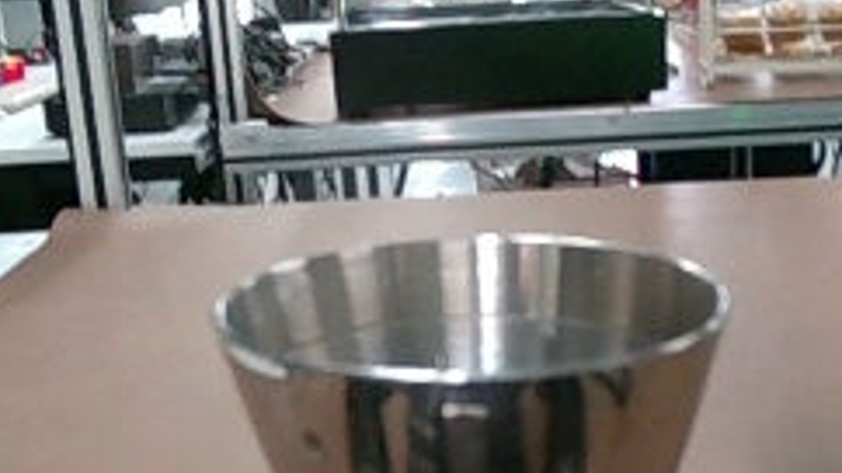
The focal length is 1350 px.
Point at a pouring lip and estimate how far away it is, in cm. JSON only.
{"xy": [262, 363], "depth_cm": 11.2}
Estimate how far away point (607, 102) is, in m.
1.987
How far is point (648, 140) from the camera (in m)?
1.915
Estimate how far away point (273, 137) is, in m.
1.851
